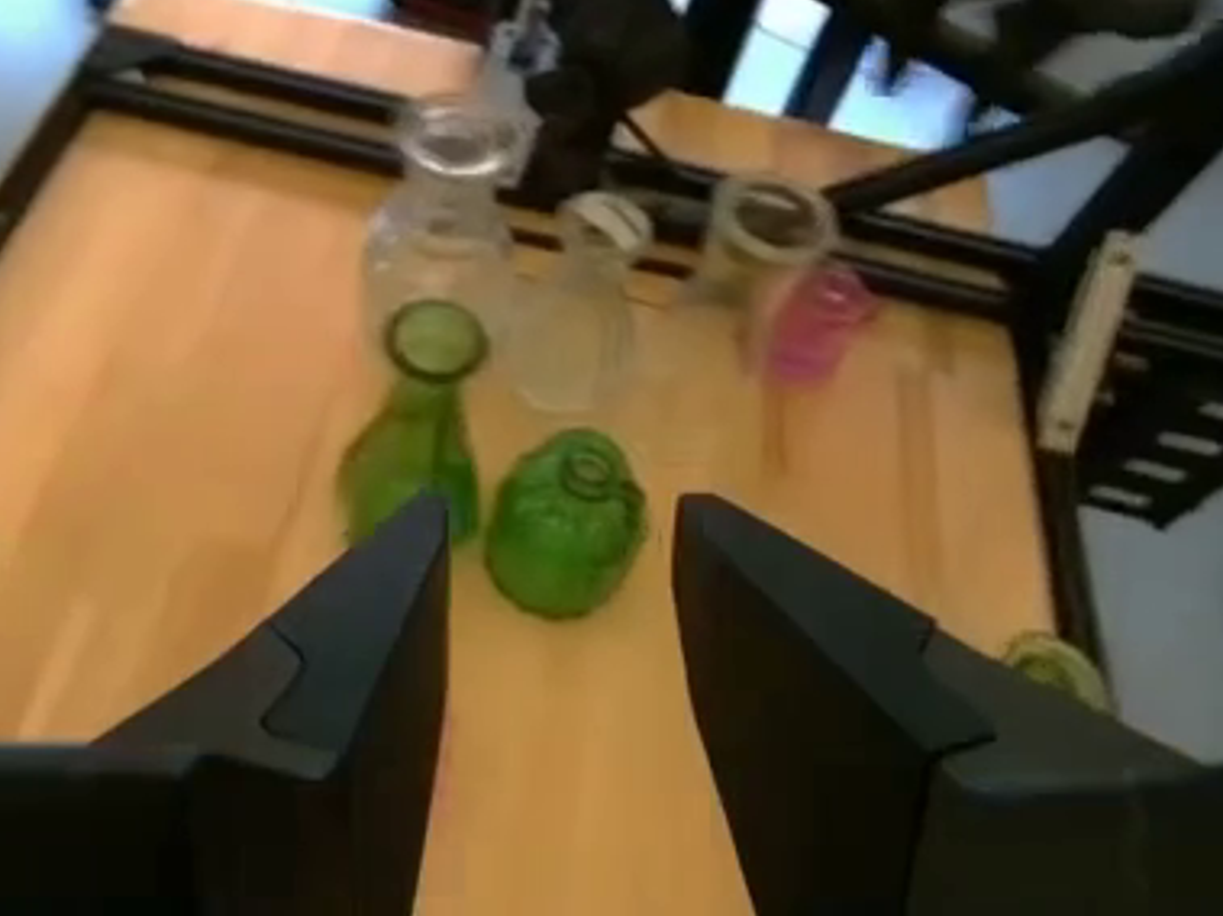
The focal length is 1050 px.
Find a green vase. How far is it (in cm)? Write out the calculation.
Pixel: (569, 501)
Edge pixels: (502, 491), (635, 557)
Size in the image = √((635 - 502)² + (557 - 491)²) = 148 px
Real size ≈ 6.0 cm
Distance from the camera = focal length × real size / size in the image = 1050 × 6.0 / 148 = 42.6 cm
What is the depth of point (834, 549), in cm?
64.8
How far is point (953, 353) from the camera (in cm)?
76.0
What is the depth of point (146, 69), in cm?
81.7
